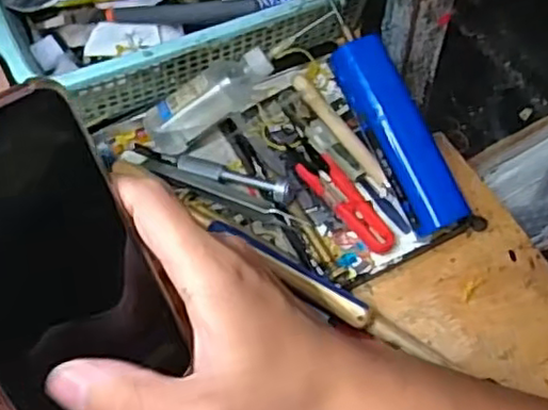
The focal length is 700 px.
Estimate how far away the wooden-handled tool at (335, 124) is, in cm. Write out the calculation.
Edges: (295, 77), (388, 186)
Physical size parallel to the image plane ≈ 10.0 cm
Apparent size = sqrt((388 - 295)^2 + (186 - 77)^2) = 143 px
Depth = focal length * physical size / apparent size = 700 * 10.0 / 143 = 49.0 cm
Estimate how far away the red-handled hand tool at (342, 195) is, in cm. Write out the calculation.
Edges: (289, 148), (389, 253)
Physical size parallel to the image plane ≈ 9.6 cm
Apparent size = sqrt((389 - 289)^2 + (253 - 148)^2) = 145 px
Depth = focal length * physical size / apparent size = 700 * 9.6 / 145 = 46.3 cm
